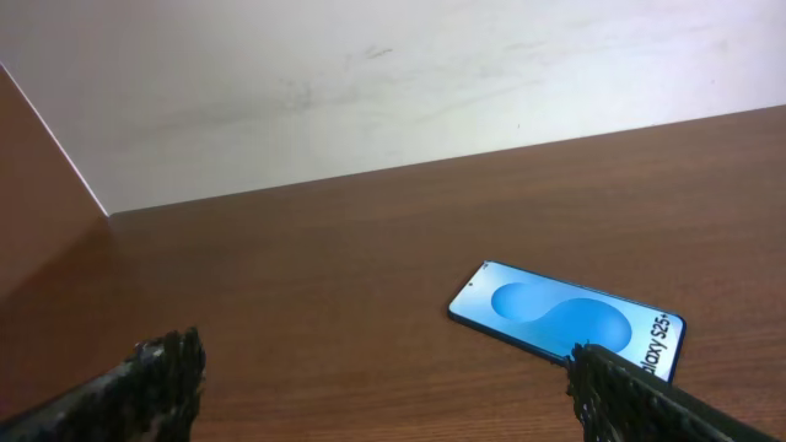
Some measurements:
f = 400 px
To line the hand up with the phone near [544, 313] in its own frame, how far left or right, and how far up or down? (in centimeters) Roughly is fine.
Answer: Right by 12 centimeters / down by 13 centimeters
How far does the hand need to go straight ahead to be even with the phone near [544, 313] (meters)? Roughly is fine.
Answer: About 0.18 meters
